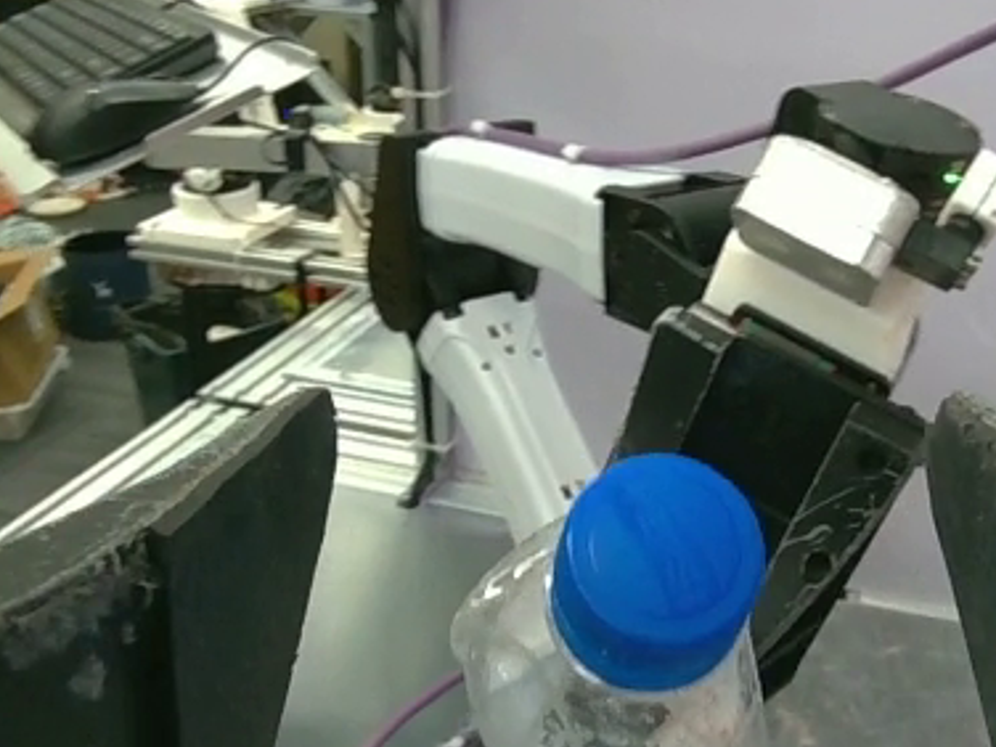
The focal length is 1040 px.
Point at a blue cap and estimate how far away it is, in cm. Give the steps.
Pixel: (658, 578)
Opposite edges: (602, 680), (708, 467)
Apparent span = sqrt((708 - 602)^2 + (680 - 467)^2) = 238 px
Real span ≈ 3.6 cm
Distance = focal length * real span / apparent span = 1040 * 3.6 / 238 = 15.7 cm
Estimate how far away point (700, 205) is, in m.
0.424
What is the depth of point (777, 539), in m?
0.295
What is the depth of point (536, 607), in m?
0.180
